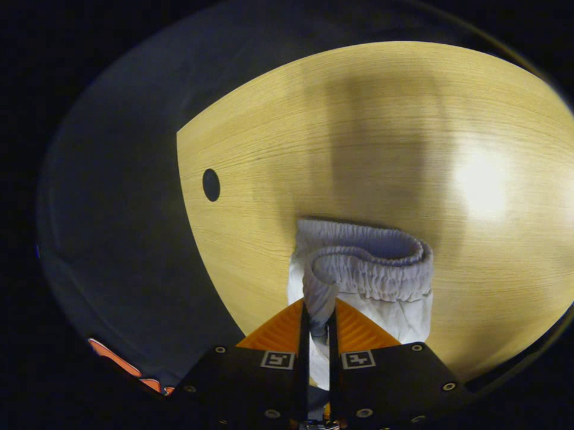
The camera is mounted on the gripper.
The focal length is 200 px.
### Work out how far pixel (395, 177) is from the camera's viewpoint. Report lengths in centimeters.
Depth: 13.2 centimeters.

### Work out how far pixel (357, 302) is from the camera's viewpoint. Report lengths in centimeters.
Depth: 12.6 centimeters.

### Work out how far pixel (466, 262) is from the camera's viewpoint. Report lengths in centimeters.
Depth: 10.7 centimeters.

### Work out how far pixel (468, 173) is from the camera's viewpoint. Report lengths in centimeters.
Depth: 9.4 centimeters.

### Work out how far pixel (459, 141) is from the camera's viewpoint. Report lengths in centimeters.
Depth: 9.1 centimeters.

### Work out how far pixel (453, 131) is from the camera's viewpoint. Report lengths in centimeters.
Depth: 9.1 centimeters.

